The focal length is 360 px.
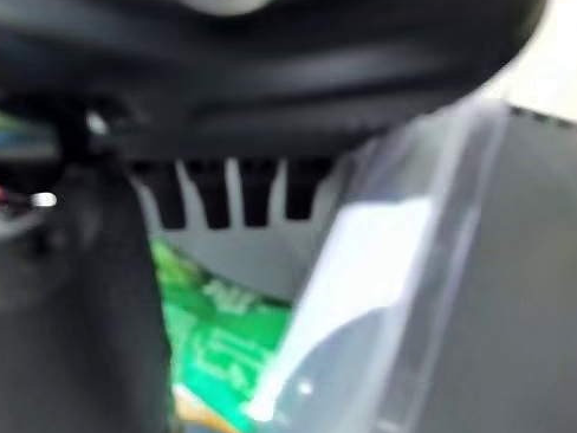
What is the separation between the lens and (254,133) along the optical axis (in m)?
0.06

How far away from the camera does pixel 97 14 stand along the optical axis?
0.04m

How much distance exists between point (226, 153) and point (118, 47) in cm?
3.0

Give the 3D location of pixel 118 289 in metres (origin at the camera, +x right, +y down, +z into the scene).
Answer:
(-0.027, 0.012, 0.055)

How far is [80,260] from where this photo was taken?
46 mm

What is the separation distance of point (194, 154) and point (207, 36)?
0.092 feet

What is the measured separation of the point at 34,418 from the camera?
5.0 cm

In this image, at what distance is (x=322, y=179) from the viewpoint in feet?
0.40

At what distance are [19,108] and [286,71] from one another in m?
0.04

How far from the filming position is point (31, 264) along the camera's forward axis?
0.137ft

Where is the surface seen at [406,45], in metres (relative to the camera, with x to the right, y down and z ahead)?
(0.016, -0.023, 0.050)

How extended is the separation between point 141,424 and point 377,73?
0.07 m

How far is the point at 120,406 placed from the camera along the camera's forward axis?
59mm

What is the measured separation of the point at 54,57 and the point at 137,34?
1.1cm

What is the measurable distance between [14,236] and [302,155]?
0.05 meters

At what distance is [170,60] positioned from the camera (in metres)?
0.04

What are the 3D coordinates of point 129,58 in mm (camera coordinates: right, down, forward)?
(-20, -20, 44)

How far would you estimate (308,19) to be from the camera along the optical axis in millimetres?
45
